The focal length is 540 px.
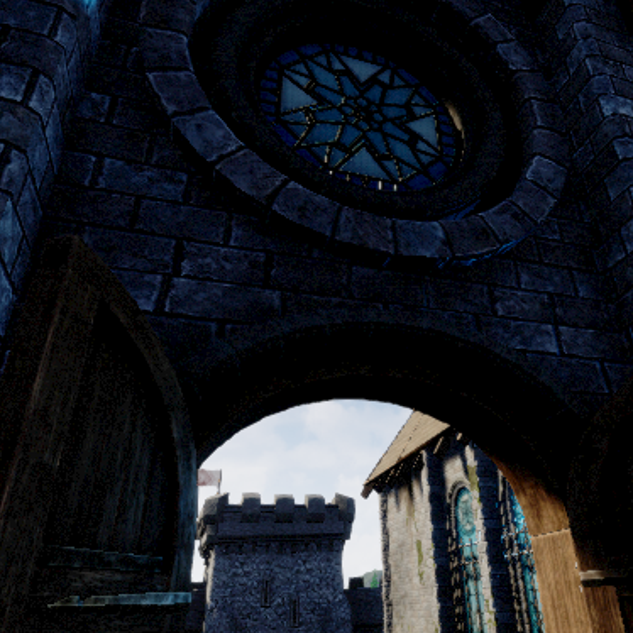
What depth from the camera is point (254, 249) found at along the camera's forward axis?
2.48 m

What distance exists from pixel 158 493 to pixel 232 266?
1.00m

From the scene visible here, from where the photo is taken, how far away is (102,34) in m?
2.86

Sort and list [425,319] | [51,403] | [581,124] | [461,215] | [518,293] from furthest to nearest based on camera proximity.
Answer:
[581,124] > [461,215] > [518,293] > [425,319] > [51,403]

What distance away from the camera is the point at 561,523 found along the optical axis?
2.35 meters

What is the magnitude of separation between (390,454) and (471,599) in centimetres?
708

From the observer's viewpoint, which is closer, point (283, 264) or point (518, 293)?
point (283, 264)

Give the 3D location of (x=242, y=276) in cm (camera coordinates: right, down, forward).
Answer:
(-30, -18, 240)

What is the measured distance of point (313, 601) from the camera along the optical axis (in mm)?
42090

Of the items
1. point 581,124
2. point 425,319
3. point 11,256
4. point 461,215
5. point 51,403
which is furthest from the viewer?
point 581,124

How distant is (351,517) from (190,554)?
4596 cm

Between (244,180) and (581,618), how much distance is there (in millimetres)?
2386

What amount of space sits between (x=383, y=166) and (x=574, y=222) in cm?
121

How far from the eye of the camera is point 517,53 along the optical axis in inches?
140

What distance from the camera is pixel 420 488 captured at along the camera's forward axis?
17411 mm

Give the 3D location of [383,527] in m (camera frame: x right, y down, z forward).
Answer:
(2.57, 7.69, 19.93)

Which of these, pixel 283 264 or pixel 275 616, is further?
pixel 275 616

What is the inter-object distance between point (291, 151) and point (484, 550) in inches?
478

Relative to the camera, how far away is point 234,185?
8.12ft

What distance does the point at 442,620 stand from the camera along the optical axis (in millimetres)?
14312

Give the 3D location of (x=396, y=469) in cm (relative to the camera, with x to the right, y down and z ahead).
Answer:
(289, 527, 1869)

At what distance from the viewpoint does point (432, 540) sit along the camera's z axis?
1521 centimetres
